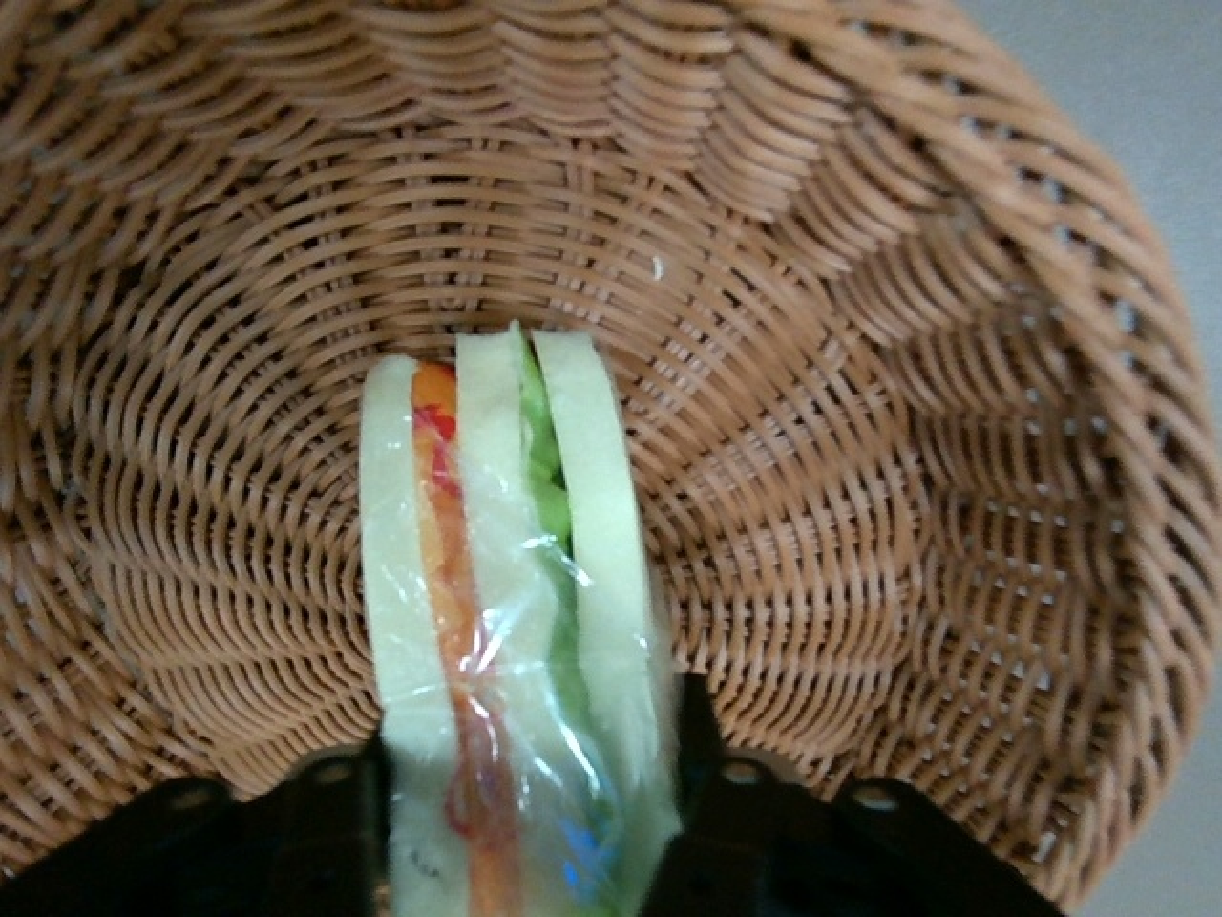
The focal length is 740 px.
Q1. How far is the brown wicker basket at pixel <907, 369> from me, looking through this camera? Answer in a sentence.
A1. Seen from the camera, the brown wicker basket at pixel <907, 369> lies at a depth of 15.6 centimeters.

